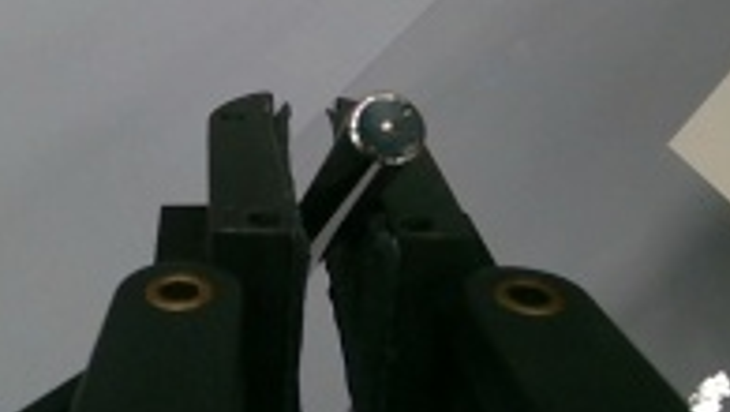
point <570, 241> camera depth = 240 millimetres
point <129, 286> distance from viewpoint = 73 millimetres
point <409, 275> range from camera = 81 millimetres
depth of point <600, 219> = 244 millimetres
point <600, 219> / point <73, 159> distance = 155 millimetres
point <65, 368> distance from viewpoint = 212 millimetres
